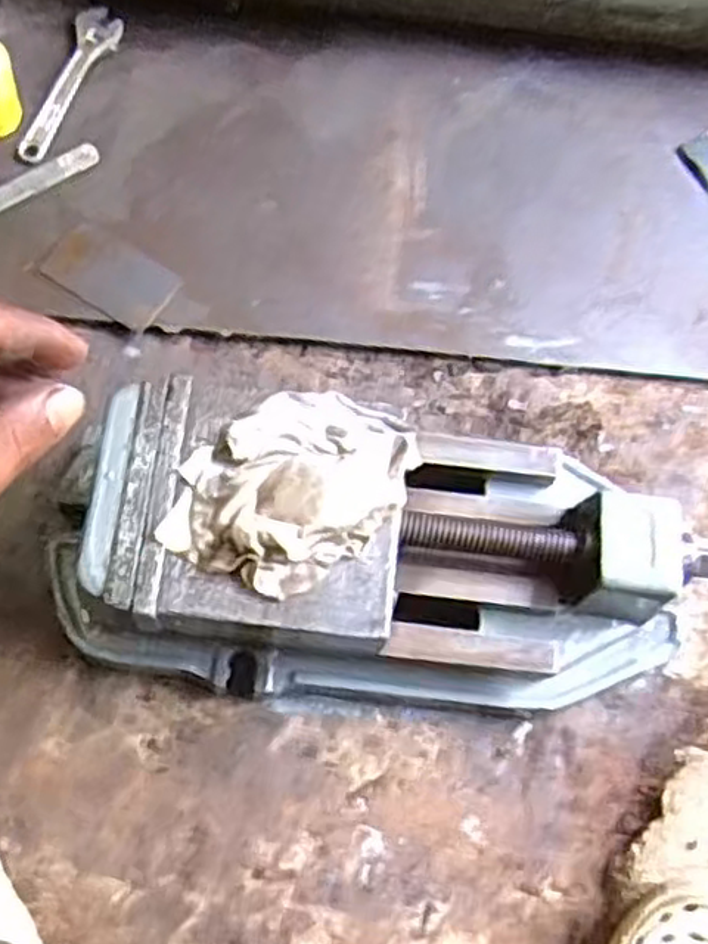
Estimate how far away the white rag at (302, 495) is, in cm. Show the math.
Edges: (336, 392), (246, 590)
True span ≈ 15.2 cm
Span in the image = √((336 − 246)² + (590 − 392)²) = 217 px
Focal length ≈ 950 px
Depth = focal length × true span / span in the image = 950 × 15.2 / 217 = 66.5 cm
